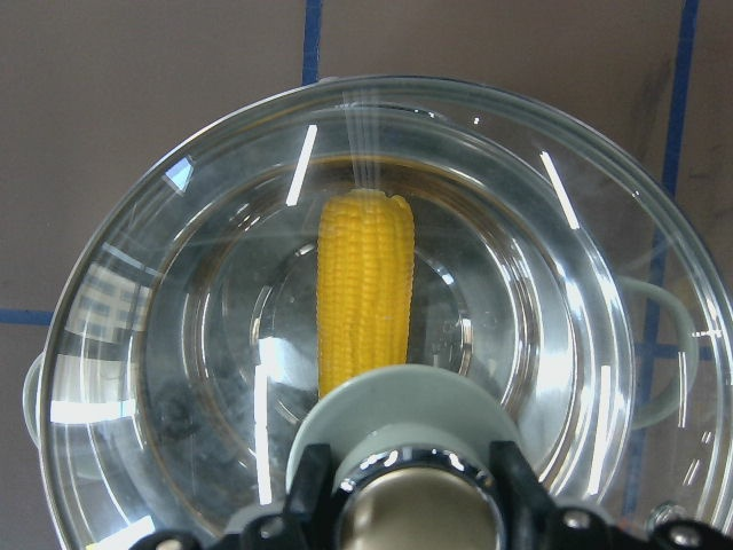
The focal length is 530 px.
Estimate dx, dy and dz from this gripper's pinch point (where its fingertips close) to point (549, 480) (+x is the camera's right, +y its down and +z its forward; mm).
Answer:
(69, 35, 81)

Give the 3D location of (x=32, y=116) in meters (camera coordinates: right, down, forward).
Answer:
(-0.223, -0.101, 0.344)

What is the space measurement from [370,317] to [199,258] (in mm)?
85

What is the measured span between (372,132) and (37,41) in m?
0.27

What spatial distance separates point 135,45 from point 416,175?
228 millimetres

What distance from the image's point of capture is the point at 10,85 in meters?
0.34

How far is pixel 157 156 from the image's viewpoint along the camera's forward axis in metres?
0.35

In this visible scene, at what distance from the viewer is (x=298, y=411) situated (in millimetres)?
292

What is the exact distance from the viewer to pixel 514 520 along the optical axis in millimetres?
130

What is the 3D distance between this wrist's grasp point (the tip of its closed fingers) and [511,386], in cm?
14.6

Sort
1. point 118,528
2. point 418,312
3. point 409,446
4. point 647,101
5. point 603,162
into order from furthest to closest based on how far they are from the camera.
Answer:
point 647,101
point 418,312
point 118,528
point 603,162
point 409,446

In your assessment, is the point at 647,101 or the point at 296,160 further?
the point at 647,101

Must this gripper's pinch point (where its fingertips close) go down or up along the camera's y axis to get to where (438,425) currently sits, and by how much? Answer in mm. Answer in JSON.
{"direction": "up", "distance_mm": 19}

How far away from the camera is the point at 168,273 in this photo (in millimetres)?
222

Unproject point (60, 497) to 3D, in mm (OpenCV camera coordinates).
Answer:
(-108, 78, 181)

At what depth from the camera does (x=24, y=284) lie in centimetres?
35.6

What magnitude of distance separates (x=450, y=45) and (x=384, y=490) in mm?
298

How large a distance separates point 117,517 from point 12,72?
0.975 ft

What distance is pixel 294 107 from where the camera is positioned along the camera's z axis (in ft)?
0.61

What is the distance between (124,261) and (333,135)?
0.09 m

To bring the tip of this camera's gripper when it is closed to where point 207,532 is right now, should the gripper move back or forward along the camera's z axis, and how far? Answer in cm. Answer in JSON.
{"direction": "forward", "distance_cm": 6.2}

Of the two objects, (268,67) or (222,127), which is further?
(268,67)

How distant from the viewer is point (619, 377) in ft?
0.72

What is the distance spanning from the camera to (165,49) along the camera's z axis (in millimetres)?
339

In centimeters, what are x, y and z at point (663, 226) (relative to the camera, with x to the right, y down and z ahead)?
(9.8, -1.5, 17.9)

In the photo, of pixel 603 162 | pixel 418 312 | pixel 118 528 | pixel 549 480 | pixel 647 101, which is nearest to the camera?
pixel 603 162

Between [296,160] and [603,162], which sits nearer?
[603,162]
